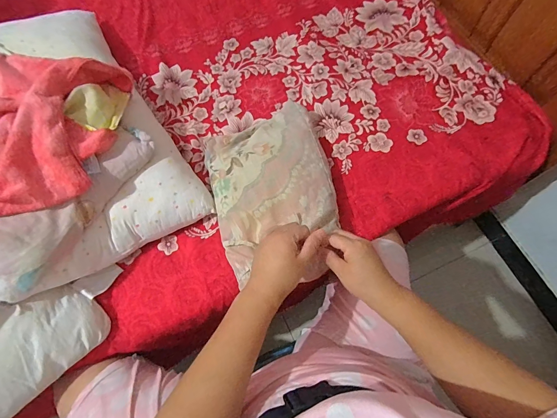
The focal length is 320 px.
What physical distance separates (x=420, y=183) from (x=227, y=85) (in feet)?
1.666

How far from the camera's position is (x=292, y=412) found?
0.340 meters

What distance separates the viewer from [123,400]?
1.651 ft

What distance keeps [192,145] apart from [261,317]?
460 mm

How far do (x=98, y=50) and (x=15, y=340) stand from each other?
23.65 inches

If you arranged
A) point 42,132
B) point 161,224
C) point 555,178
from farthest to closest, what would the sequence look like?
point 555,178 → point 161,224 → point 42,132

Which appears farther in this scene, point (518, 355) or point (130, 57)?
point (518, 355)

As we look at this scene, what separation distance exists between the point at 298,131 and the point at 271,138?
58 millimetres

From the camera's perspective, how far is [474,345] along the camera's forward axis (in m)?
0.380

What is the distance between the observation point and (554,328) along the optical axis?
1.006 metres

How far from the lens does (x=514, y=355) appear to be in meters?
1.012

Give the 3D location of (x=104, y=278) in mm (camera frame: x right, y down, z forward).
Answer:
(-331, 132, 603)

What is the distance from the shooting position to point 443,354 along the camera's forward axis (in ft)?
1.255

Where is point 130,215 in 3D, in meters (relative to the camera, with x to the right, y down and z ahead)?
(-0.269, 0.013, 0.577)

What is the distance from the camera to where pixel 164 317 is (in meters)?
0.592

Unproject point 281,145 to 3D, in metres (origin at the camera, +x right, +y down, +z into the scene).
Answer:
(0.007, -0.129, 0.644)

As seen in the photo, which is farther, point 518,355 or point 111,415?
point 518,355

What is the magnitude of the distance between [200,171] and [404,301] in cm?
47.3

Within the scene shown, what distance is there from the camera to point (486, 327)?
3.489ft

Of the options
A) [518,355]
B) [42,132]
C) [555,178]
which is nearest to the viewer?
[42,132]

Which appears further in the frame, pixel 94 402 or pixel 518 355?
pixel 518 355

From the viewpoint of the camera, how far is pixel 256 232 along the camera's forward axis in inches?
22.95

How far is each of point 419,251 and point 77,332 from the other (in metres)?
1.083
